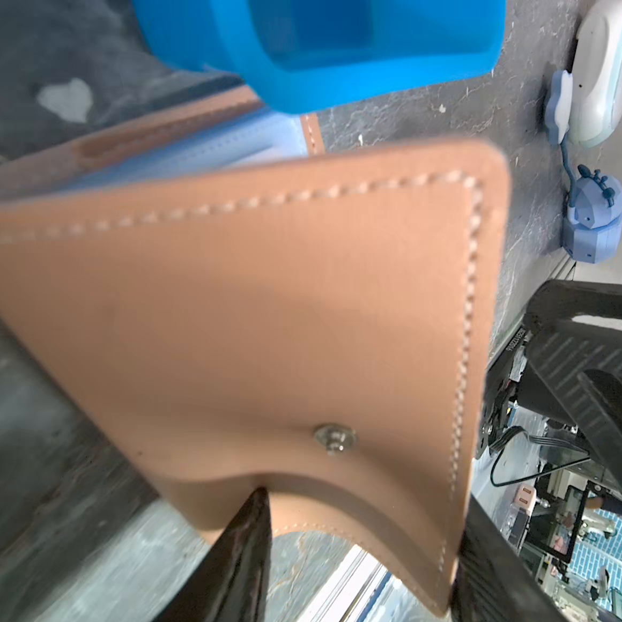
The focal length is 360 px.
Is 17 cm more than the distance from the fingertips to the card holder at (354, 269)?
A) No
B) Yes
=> B
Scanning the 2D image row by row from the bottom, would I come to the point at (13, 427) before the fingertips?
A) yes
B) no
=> B
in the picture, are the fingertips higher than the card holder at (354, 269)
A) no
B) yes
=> A
